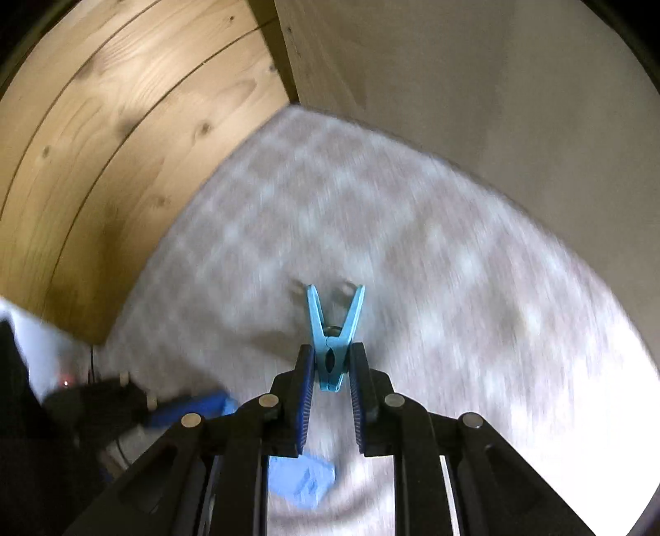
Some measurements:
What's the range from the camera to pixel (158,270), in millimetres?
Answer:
Approximately 193 mm.
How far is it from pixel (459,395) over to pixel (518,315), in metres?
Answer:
Approximately 0.052 m.
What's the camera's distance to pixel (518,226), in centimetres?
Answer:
Approximately 11.7 cm.
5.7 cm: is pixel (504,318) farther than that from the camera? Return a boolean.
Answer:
True
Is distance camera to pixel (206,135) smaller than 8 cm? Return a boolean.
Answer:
False
